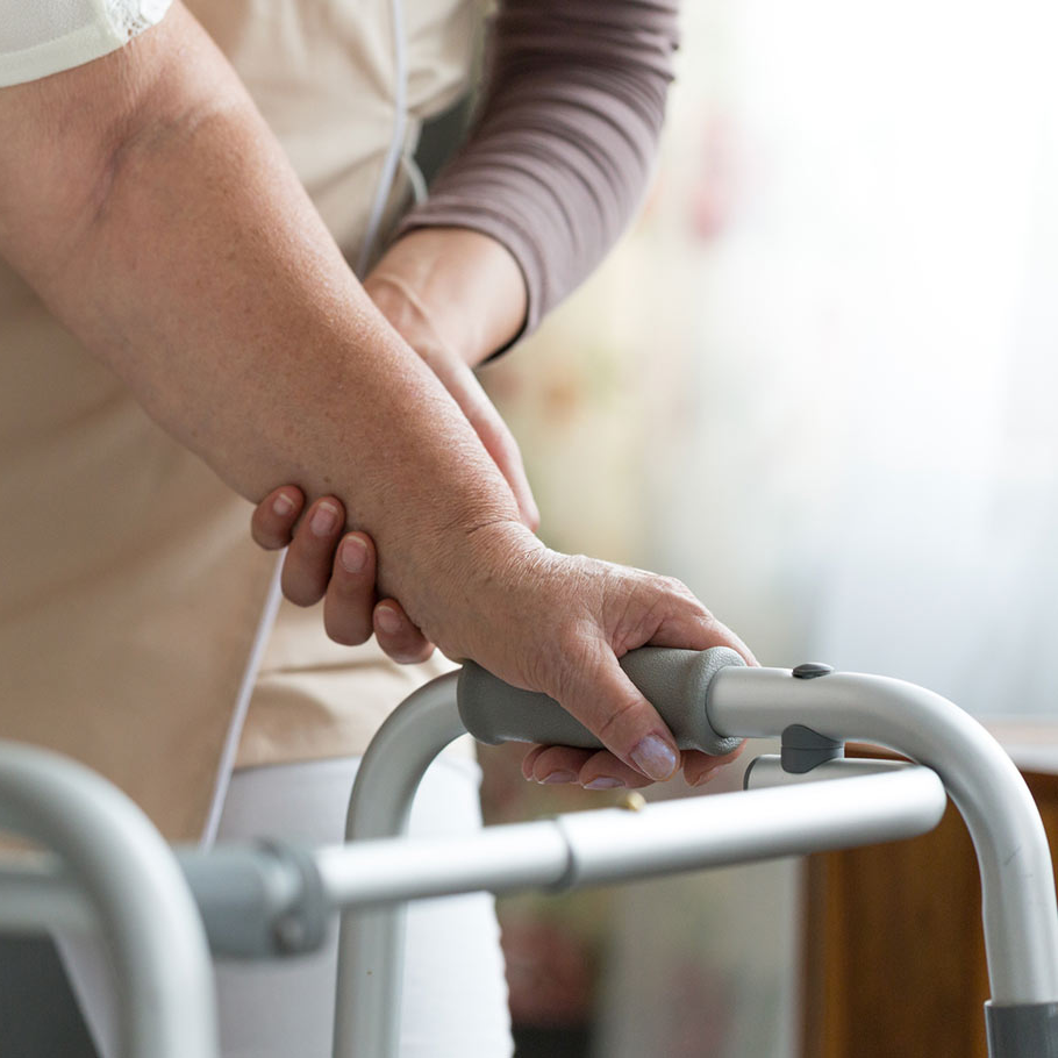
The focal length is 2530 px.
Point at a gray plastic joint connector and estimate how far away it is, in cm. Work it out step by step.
Position in the image: (259, 900)
Edge pixels: (181, 870), (329, 922)
Size in pixels = sqrt((329 - 181)^2 + (922 - 870)^2) = 157 px
True size: about 5.1 cm
Distance = focal length * true size / size in pixels = 2530 * 5.1 / 157 = 82.2 cm
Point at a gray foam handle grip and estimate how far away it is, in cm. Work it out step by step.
Position in the image: (559, 727)
Edge pixels: (458, 713), (741, 660)
Size in pixels = sqrt((741 - 458)^2 + (713 - 660)^2) = 288 px
True size: about 12.5 cm
Distance = focal length * true size / size in pixels = 2530 * 12.5 / 288 = 109.8 cm
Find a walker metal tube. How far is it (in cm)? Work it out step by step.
Position in the image: (640, 841)
Edge pixels: (321, 877), (943, 799)
Size in pixels = sqrt((943 - 321)^2 + (877 - 799)^2) = 627 px
True size: about 23.0 cm
Distance = focal length * true size / size in pixels = 2530 * 23.0 / 627 = 92.8 cm
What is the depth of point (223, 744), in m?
1.487
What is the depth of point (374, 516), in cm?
123.1
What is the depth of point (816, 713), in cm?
103.8
